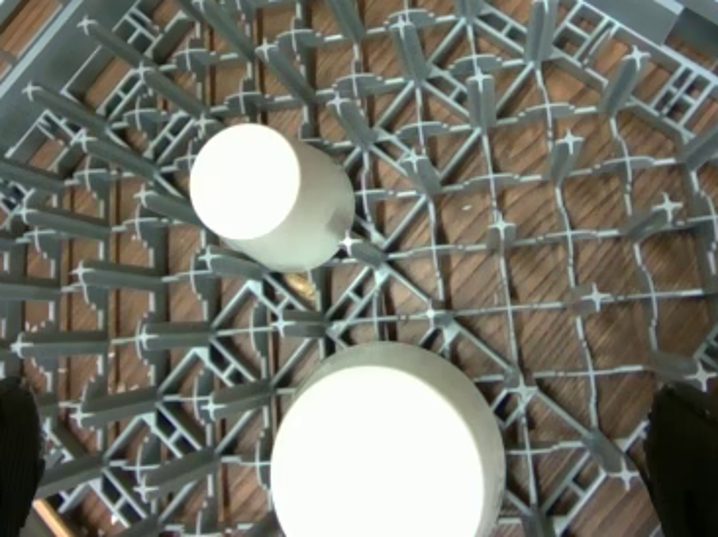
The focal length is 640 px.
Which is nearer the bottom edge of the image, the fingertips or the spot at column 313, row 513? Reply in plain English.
The spot at column 313, row 513 is nearer the bottom of the image than the fingertips.
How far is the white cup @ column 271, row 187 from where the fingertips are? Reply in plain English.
It measures 21.4 cm.
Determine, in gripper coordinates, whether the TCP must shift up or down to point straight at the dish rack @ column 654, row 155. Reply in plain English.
It's down in the gripper's frame.
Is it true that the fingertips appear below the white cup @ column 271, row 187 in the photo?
Yes.
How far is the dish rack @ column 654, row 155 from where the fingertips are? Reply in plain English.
It measures 33.4 cm.
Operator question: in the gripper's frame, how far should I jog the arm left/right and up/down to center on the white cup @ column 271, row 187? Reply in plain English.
It's 3.5 cm left and 5.7 cm down.
